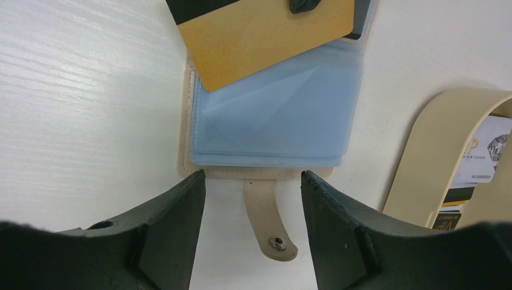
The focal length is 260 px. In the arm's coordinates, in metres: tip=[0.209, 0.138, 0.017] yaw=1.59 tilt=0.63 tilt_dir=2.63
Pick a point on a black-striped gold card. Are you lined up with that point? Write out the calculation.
Black-striped gold card: pixel (242, 34)
Where the gripper would land if lowered vertically: (246, 168)
Offset right in the picture ~ -0.007 m
Offset up in the picture ~ 0.074 m
Picture right, in the arm's axes = (cos(yaw), sin(yaw)) = (cos(1.59), sin(1.59)) = (-0.019, 1.000)
Picture up, in the arm's axes = (-sin(yaw), cos(yaw)) = (-1.000, -0.019)
Move = offset right * picture right + offset up * picture up = -0.007 * (-0.019, 1.000) + 0.074 * (-1.000, -0.019) = (-0.074, -0.008) m
Goal = tip + move = (0.209, 0.138) + (-0.074, -0.008) = (0.135, 0.130) m
Distance to move = sqrt((-0.074)**2 + (-0.008)**2) = 0.074 m
Lined up (within 0.02 m)? 0.074 >= 0.02, so no
